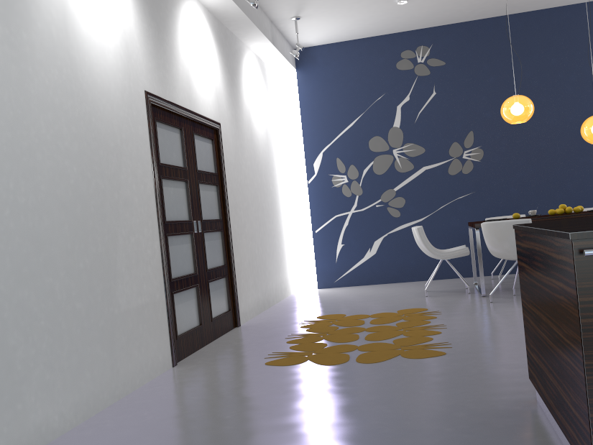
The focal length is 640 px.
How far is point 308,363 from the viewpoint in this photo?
4393 mm

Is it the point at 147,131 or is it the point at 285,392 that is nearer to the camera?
the point at 285,392

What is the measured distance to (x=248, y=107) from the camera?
7594 millimetres

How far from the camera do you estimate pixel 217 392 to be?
3836 mm

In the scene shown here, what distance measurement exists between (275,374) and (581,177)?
20.0ft

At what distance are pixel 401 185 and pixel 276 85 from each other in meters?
2.31

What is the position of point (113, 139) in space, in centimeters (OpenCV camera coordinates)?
(-120, -54, 414)

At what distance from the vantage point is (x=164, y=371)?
4.56 meters

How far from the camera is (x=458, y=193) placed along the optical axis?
885 centimetres

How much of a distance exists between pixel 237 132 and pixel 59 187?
3713 millimetres

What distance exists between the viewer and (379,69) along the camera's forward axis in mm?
9040

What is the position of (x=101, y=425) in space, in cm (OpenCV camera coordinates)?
(-104, 108, 337)

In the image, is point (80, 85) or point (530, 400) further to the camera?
point (80, 85)

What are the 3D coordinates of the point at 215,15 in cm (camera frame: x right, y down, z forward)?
(-84, -214, 661)

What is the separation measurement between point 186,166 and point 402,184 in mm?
4317

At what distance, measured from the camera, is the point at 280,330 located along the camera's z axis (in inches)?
233

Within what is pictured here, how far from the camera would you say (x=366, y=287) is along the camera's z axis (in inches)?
346

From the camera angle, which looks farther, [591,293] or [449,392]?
[449,392]

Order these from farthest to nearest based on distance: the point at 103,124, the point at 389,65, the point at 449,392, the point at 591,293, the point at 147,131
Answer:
the point at 389,65 > the point at 147,131 > the point at 103,124 > the point at 449,392 > the point at 591,293

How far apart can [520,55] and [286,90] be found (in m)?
3.32

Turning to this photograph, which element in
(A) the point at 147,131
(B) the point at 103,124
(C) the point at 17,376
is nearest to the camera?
(C) the point at 17,376

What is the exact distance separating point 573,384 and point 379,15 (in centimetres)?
682

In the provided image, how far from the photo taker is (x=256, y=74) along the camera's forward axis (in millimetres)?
8182
